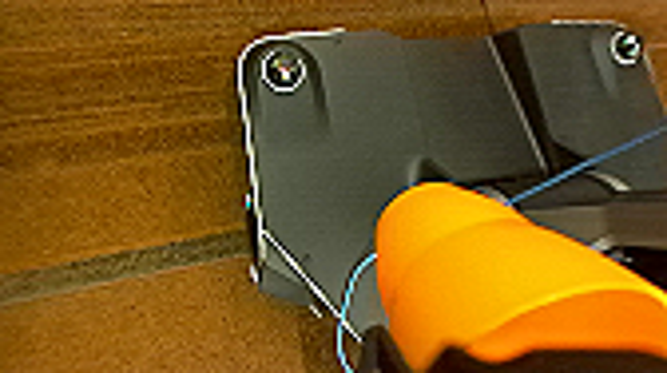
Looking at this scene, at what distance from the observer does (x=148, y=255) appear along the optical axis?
2.213ft

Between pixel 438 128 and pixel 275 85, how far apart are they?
23.1 cm

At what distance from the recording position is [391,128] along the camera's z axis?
47.2cm

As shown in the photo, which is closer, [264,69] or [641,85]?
[264,69]

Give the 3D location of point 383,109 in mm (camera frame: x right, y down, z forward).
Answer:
(66, -103, 477)

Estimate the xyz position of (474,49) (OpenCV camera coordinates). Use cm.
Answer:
(22.2, -21.6, 56.7)

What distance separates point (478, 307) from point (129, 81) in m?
0.763

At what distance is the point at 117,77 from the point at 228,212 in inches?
13.07

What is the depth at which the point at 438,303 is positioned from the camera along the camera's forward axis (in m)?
0.125

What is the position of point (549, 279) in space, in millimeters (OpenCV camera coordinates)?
(65, 28, 108)

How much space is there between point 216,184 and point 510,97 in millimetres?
541

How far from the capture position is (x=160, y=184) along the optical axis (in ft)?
2.260

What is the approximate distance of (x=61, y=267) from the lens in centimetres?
64.6

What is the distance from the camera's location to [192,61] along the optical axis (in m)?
0.715

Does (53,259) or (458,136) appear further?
(53,259)

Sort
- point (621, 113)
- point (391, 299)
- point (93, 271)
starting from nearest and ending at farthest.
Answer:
1. point (391, 299)
2. point (621, 113)
3. point (93, 271)

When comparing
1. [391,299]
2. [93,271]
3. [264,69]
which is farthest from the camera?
[93,271]

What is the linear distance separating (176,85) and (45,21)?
25.9cm

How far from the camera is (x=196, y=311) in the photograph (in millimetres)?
681

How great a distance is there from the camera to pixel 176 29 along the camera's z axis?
2.350 ft

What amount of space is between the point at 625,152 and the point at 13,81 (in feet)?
3.365

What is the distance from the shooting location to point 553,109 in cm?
53.0
